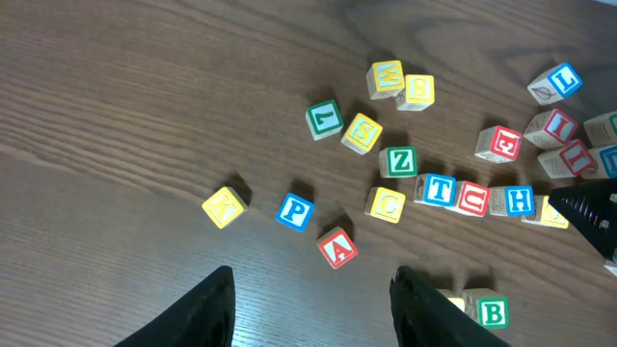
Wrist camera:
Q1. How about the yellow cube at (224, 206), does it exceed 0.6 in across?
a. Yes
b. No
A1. a.

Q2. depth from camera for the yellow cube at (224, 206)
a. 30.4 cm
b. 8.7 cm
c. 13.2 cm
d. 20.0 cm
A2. a.

